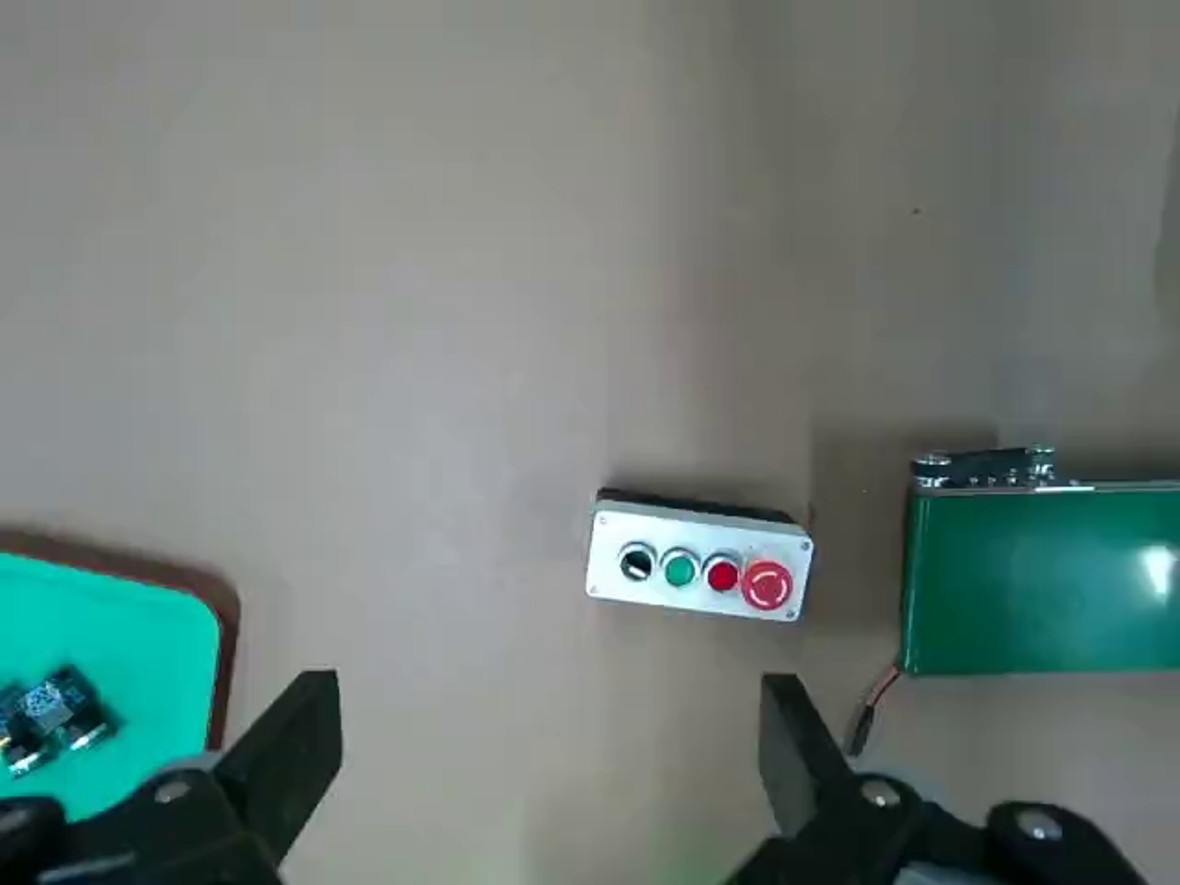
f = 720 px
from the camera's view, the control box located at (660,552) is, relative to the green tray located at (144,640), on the right.
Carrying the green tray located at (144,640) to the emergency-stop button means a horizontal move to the right in the frame.
